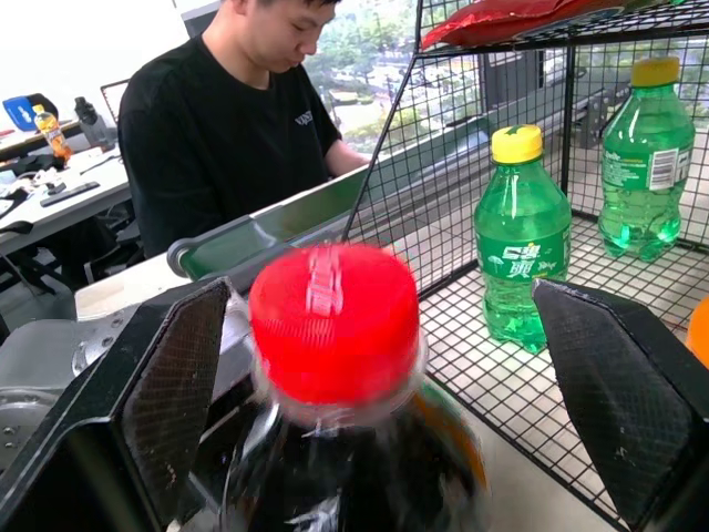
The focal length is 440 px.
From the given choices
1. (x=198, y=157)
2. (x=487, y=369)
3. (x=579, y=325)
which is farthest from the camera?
(x=198, y=157)

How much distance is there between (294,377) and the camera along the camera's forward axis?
0.260ft

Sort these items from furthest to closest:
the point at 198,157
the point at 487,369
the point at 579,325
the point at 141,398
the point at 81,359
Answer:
1. the point at 198,157
2. the point at 487,369
3. the point at 81,359
4. the point at 579,325
5. the point at 141,398

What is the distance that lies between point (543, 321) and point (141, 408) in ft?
0.265

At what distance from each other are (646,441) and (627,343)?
0.047 feet

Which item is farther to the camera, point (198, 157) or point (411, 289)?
point (198, 157)

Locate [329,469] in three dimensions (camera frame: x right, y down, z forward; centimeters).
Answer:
(-0.4, 4.1, 8.8)

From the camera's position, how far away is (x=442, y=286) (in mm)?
389

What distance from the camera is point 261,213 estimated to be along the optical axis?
0.466 metres

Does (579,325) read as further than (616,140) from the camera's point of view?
No

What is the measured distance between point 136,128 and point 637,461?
29.09 inches

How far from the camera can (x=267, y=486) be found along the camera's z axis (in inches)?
3.71

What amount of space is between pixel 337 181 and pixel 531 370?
290 mm

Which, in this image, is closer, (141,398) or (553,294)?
(141,398)

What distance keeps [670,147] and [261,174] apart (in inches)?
24.66

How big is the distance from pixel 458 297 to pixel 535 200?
13.8cm

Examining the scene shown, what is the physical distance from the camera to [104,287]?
609 millimetres

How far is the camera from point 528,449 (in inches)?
9.75

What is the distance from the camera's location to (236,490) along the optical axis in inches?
4.05

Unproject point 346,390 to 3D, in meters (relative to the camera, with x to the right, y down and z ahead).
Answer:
(0.000, 0.023, 0.078)

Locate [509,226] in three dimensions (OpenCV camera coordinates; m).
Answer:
(0.096, -0.022, 0.261)

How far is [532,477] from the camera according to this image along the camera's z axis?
0.234 meters

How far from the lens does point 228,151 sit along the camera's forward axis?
2.482 ft
